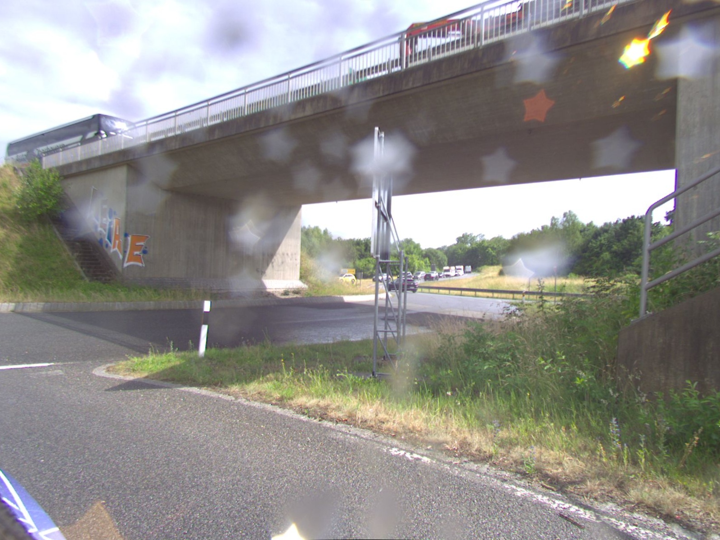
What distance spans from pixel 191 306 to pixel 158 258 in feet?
22.3

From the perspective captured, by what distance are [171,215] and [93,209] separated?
387cm

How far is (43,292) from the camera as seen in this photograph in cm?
1716

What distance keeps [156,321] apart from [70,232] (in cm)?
1191

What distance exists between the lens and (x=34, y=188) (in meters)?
20.3

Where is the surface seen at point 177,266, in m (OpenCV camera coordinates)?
(-9.21, -0.19, 22.85)

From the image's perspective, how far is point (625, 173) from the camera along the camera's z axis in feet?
55.6

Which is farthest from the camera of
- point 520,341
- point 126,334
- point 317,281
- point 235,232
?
point 317,281

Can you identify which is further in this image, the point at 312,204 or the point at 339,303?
the point at 312,204

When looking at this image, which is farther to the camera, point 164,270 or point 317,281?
point 317,281

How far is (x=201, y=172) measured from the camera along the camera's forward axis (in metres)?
19.2

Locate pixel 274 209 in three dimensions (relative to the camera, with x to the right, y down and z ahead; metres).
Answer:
(-5.27, -3.63, 27.77)

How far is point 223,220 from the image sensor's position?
24.9 metres

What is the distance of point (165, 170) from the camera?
65.9 ft

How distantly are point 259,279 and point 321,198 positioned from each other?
263 inches

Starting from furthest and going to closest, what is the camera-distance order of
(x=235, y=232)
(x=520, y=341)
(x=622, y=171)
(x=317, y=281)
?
(x=317, y=281) → (x=235, y=232) → (x=622, y=171) → (x=520, y=341)

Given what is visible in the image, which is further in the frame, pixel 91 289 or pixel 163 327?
pixel 91 289

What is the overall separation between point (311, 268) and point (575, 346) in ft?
84.4

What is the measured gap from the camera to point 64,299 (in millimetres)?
16378

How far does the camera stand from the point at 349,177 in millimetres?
18267

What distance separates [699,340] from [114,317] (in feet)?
47.3

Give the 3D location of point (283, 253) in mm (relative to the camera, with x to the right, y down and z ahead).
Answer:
(-4848, -1043, 28433)

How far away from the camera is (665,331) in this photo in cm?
456
